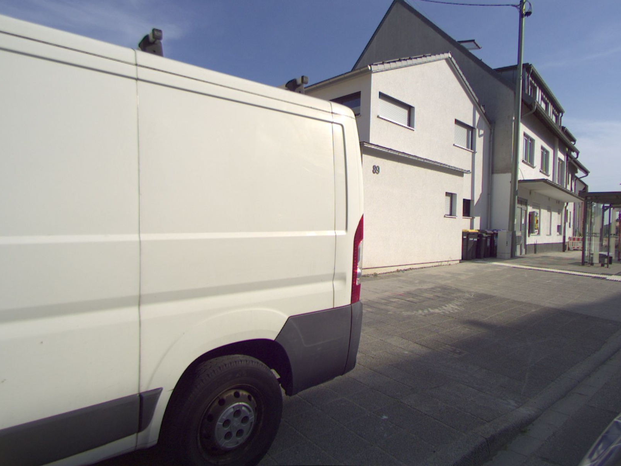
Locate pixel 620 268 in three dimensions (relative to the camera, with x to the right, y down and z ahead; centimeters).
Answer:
(1021, 112, 1252)

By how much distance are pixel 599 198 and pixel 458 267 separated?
258 inches

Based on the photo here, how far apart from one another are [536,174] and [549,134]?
11.3 ft

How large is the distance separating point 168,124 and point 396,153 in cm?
901

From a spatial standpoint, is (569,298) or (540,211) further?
(540,211)

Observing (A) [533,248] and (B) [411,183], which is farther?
(A) [533,248]

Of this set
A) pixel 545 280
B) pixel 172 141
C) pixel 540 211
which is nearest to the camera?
pixel 172 141

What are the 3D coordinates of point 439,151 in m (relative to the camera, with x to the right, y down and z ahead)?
(4.52, -2.76, 13.37)

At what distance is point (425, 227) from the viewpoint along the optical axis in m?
11.6

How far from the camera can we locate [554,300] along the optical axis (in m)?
7.46

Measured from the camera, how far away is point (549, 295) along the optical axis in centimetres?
799

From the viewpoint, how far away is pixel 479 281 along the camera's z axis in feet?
30.1

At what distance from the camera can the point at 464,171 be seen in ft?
48.7

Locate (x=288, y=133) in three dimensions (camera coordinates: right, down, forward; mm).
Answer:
(-132, -573, 2304)

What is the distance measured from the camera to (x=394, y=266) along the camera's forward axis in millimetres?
10583

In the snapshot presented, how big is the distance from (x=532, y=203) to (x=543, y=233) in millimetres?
2803

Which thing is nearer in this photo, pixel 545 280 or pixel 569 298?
pixel 569 298

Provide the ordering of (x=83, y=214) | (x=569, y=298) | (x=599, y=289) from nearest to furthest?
(x=83, y=214) → (x=569, y=298) → (x=599, y=289)

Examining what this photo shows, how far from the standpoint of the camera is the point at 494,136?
53.9 ft

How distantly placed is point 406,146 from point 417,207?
200 cm

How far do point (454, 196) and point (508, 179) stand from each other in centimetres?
468

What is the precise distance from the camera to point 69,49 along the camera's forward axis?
1569 mm

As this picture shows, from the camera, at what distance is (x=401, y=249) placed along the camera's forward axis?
10703mm
